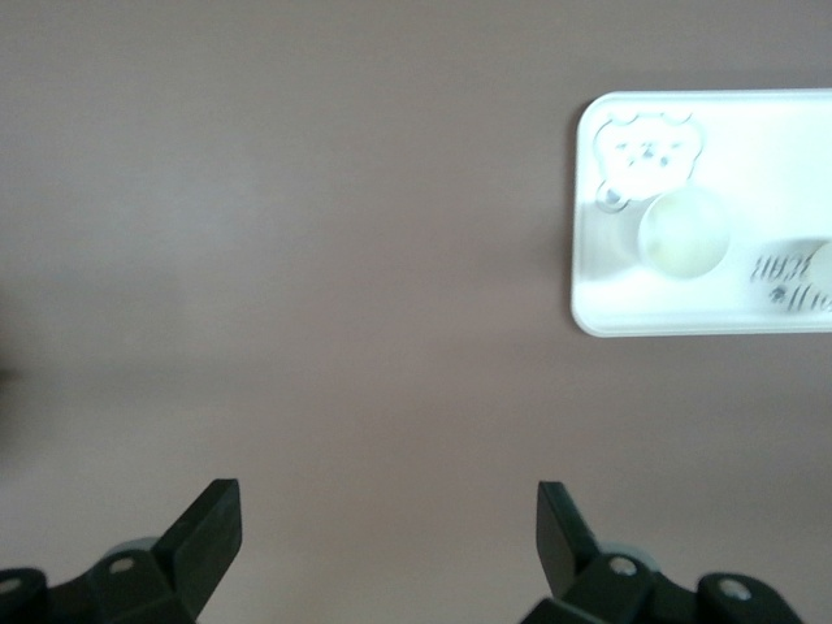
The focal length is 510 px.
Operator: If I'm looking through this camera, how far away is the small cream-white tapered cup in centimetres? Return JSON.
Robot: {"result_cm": 47.3}
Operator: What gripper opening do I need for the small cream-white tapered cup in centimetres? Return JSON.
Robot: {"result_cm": 8.6}
